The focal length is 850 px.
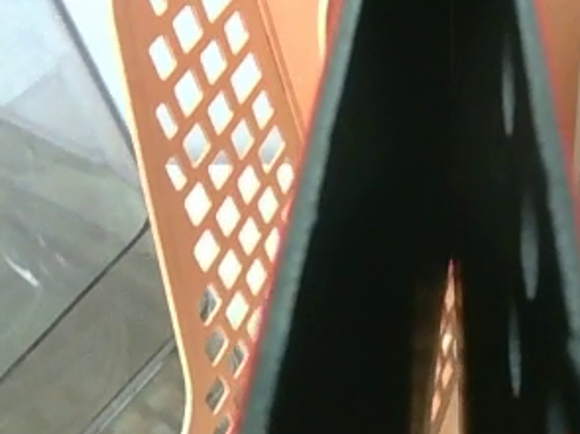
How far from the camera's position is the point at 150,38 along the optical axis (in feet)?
1.038

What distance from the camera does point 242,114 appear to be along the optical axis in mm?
371

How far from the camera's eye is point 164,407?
41.5cm

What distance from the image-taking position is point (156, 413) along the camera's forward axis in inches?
16.19

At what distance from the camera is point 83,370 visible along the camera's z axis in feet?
1.216

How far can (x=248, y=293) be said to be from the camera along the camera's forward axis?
396 millimetres

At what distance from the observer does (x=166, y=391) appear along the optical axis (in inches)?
16.28

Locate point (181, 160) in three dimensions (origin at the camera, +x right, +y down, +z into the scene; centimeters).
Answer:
(-4.0, -2.1, 34.3)

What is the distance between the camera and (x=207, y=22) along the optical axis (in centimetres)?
34.1

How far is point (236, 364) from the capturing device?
402 mm

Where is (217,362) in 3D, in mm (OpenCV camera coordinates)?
(-31, 65, 385)

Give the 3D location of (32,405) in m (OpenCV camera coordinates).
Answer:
(-0.100, 0.076, 0.356)
